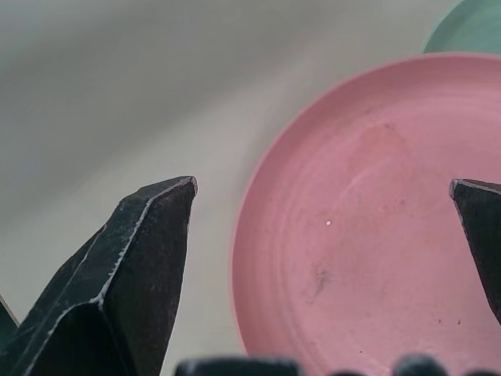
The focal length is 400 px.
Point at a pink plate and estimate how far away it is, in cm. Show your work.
Position in the image: (355, 275)
Edge pixels: (425, 56), (429, 353)
Span in the image = √((429 − 425)² + (353 − 56)²) = 297 px
True span ≈ 14.8 cm
Depth = focal length × true span ÷ span in the image = 400 × 14.8 ÷ 297 = 19.9 cm
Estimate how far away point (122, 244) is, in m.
0.07
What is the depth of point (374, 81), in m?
0.21
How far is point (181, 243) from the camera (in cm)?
8.9
